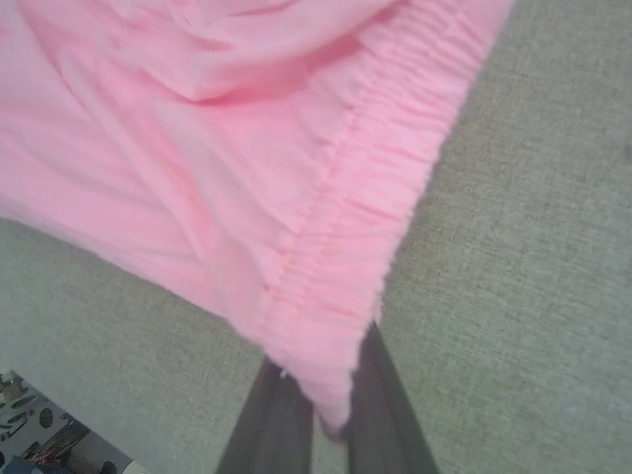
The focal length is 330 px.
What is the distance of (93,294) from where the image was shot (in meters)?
0.17

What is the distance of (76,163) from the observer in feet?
0.51

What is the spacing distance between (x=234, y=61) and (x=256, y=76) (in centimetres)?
1.2

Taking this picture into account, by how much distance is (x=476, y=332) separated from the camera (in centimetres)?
11.5

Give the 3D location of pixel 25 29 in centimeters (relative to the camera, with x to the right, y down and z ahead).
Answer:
(-16.6, -11.9, 17.5)

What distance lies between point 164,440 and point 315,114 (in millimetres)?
163

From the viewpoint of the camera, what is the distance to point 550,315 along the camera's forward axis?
109mm

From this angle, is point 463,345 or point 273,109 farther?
point 273,109

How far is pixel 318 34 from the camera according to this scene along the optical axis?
127 mm

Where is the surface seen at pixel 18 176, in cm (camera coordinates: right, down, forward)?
(-15.5, -3.1, 16.3)

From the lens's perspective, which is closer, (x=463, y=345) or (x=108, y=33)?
(x=463, y=345)

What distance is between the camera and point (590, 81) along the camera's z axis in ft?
0.39

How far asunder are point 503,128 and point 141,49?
0.17 m

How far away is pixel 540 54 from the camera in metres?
0.12

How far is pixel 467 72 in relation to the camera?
12.3 cm

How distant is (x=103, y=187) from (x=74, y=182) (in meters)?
0.02

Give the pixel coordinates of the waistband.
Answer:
[348, 218]

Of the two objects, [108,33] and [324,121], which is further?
[108,33]
